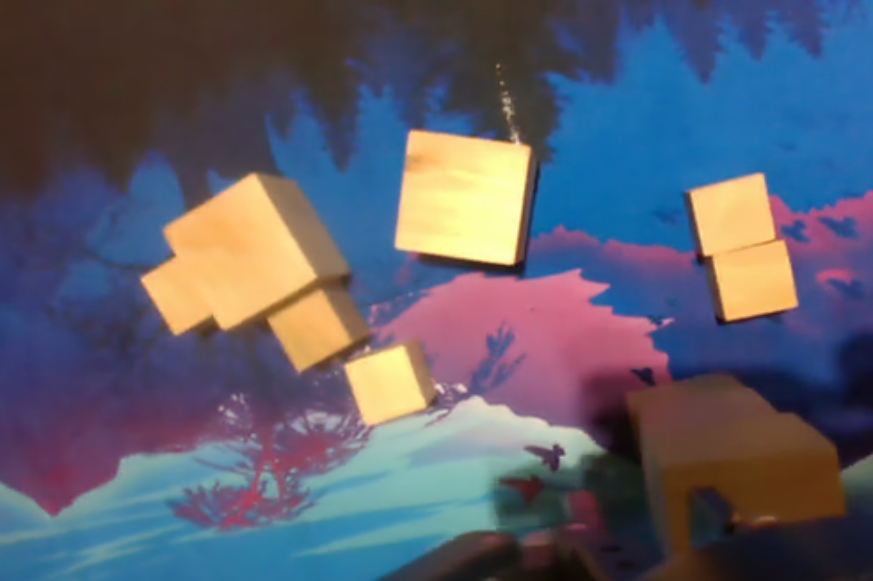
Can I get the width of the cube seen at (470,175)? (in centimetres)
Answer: 5.2 cm.
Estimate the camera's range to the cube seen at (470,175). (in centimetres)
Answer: 32.6 cm.
